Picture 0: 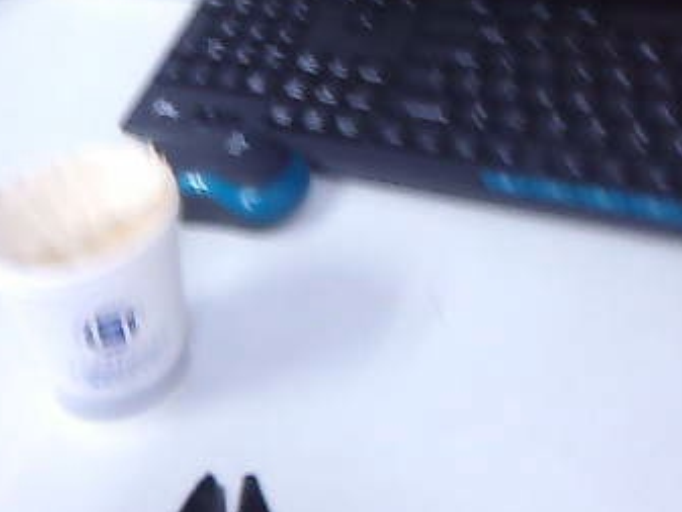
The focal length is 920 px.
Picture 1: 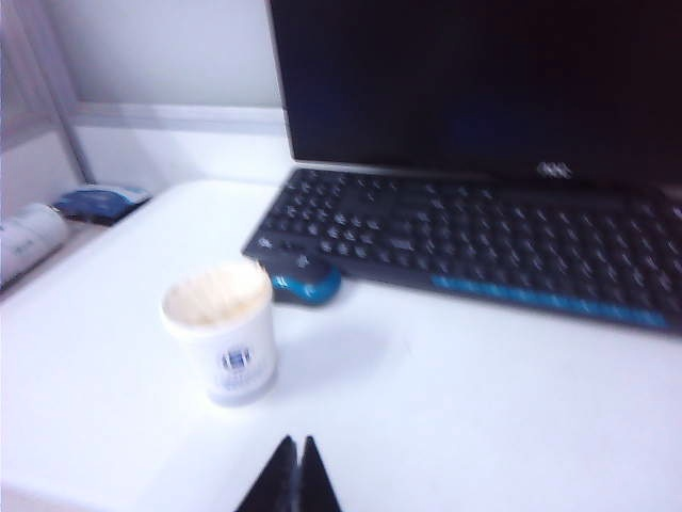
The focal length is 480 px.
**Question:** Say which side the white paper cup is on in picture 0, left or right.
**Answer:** left

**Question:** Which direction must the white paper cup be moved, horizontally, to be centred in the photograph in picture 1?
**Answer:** right

